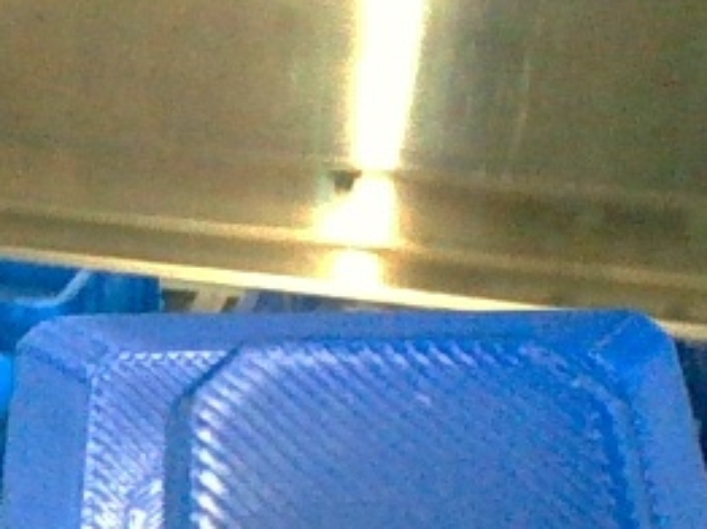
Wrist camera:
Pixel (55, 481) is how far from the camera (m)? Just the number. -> 0.066
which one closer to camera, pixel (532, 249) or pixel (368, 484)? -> pixel (368, 484)
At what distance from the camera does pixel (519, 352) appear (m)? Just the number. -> 0.072
